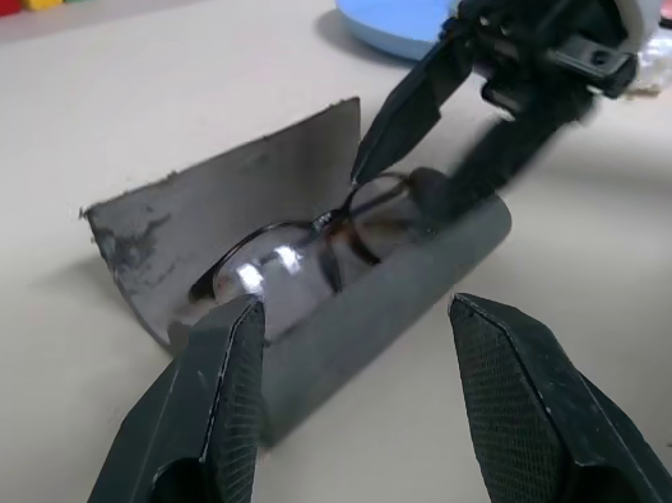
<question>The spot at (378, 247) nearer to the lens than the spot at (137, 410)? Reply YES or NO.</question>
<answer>NO</answer>
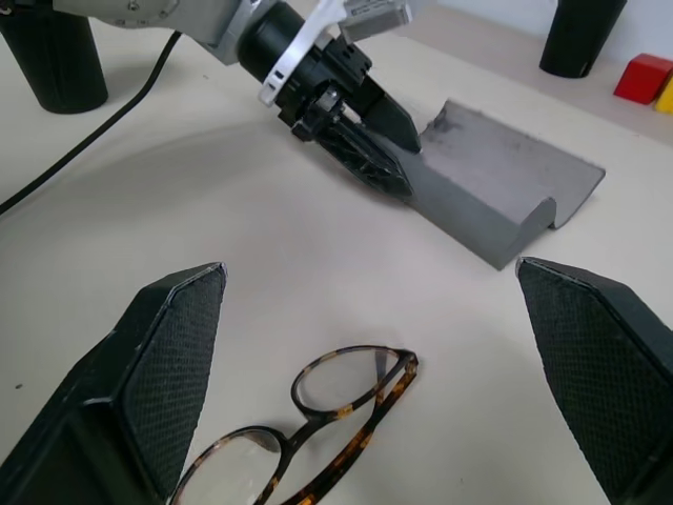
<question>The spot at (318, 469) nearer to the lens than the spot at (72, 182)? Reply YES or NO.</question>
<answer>YES</answer>
